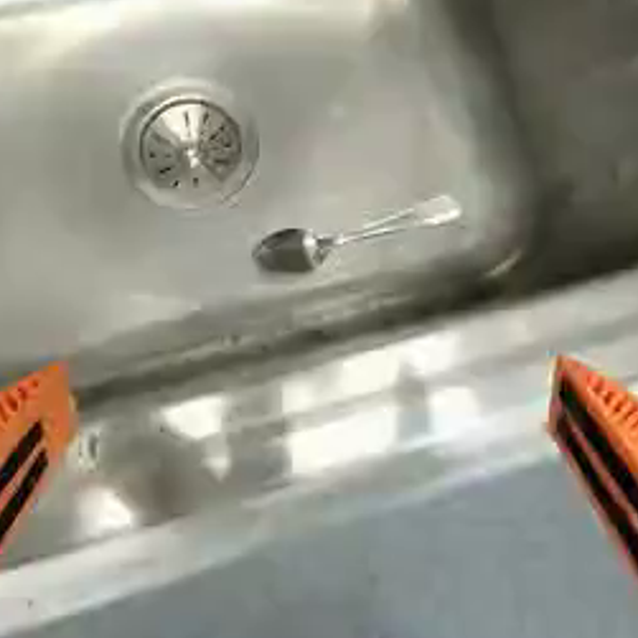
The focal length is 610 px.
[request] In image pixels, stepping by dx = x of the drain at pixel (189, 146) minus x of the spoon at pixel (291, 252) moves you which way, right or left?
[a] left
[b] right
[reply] a
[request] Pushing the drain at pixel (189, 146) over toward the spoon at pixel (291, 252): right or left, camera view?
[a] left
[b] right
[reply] b
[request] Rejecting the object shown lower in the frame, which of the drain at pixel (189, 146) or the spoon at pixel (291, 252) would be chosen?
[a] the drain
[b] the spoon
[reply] a
